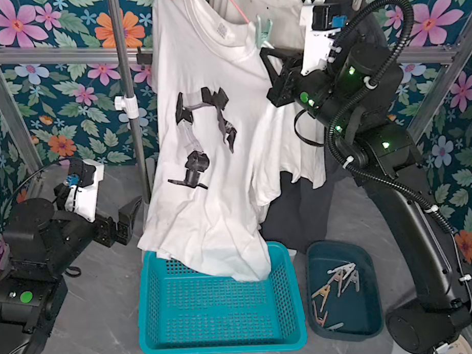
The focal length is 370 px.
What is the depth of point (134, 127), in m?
0.850
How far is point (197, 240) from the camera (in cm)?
91.4
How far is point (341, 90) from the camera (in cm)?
48.9
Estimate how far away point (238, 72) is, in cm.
68.1
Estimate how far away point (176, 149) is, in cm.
92.9
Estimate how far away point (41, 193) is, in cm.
116.1
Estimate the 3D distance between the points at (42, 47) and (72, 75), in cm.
9.8
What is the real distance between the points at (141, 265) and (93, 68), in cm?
53.2
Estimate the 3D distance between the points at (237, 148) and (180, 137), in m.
0.168
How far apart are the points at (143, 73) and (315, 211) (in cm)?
58.4
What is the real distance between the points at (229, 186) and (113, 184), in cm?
47.3
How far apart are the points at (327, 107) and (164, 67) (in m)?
0.442
